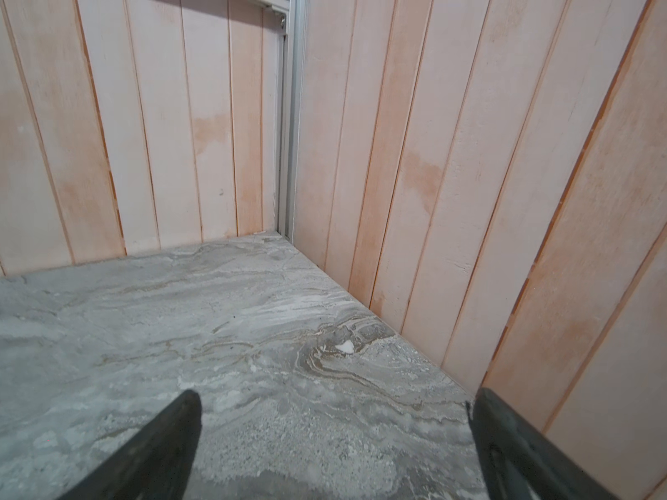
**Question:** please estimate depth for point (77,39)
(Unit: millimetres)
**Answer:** 341 mm.

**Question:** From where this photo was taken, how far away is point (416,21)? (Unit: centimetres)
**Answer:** Close to 30.1 cm.

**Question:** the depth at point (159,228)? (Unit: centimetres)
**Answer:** 46.5 cm.

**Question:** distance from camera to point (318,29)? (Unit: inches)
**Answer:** Approximately 16.5 in.

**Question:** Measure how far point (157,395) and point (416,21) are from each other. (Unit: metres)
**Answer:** Around 0.433 m, point to point.

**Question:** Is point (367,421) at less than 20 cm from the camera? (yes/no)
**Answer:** no

